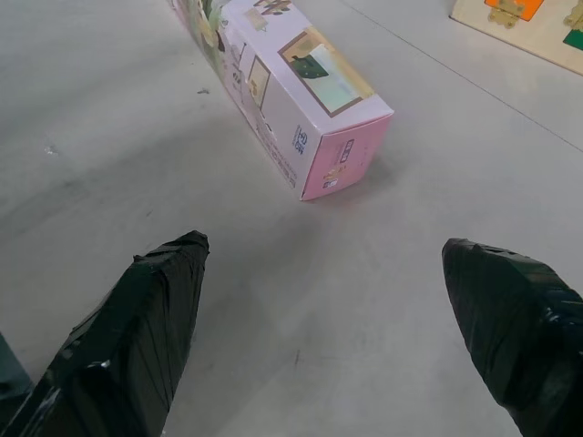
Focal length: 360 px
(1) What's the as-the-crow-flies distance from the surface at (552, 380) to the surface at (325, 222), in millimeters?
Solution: Approximately 140mm
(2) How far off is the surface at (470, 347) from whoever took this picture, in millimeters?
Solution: Approximately 85mm
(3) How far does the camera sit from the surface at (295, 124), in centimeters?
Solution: Approximately 17.7cm
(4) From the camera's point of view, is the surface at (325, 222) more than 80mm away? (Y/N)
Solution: Y
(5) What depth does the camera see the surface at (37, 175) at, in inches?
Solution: Approximately 7.5in
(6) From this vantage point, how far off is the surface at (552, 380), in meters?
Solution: Approximately 0.060m
